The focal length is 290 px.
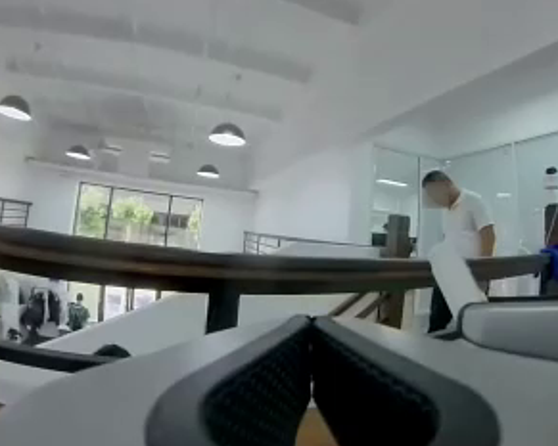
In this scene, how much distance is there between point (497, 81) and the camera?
1.588 meters

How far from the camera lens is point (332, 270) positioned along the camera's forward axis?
2.060 feet

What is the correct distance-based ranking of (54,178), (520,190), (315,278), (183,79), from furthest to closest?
(54,178), (183,79), (520,190), (315,278)

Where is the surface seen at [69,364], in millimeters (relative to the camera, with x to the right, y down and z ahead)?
(-396, 279, 477)

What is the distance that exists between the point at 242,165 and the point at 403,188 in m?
4.021

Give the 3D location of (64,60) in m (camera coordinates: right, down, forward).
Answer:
(-3.869, -2.716, 4.010)

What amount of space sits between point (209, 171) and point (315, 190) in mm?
2857

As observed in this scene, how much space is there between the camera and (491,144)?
10.591 feet

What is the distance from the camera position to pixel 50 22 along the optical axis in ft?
10.055

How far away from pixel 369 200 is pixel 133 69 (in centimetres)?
451.2

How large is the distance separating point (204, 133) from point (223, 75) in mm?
2033

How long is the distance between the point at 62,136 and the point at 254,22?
545.5 centimetres

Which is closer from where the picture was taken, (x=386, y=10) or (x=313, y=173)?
(x=386, y=10)

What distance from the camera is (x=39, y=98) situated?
191.77 inches

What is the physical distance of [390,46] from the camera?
8.285 ft

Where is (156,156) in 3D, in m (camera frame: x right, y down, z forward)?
(-2.782, -1.454, 6.183)

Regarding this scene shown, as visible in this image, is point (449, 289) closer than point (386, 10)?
Yes

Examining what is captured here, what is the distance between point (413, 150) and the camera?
4.077m

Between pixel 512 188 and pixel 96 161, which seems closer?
pixel 512 188

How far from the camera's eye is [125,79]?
461.1 centimetres

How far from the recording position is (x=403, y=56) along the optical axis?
2.324 m

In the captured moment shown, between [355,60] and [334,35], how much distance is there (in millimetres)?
606

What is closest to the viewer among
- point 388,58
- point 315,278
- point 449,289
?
point 449,289
